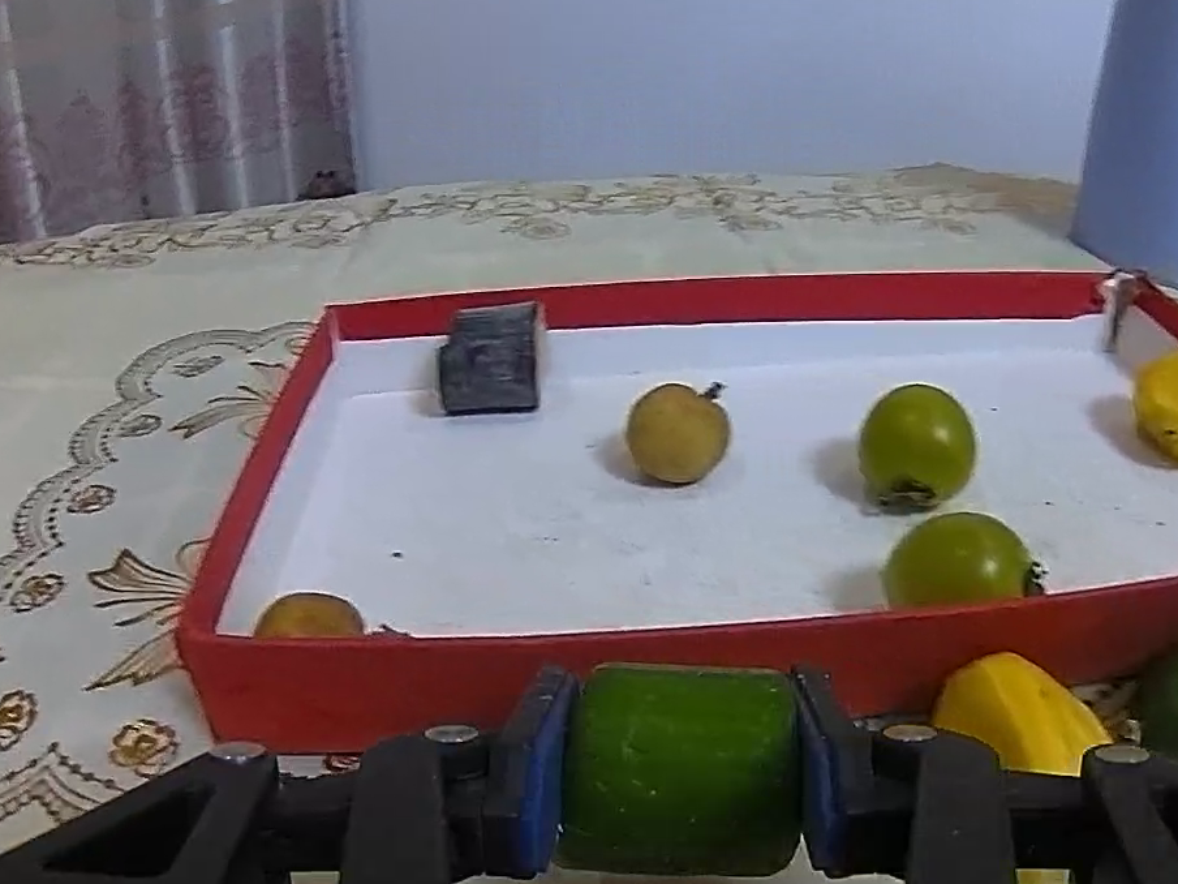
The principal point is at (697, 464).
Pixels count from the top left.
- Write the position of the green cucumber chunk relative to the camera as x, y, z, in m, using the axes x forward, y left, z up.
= (0.127, 0.000, -0.041)
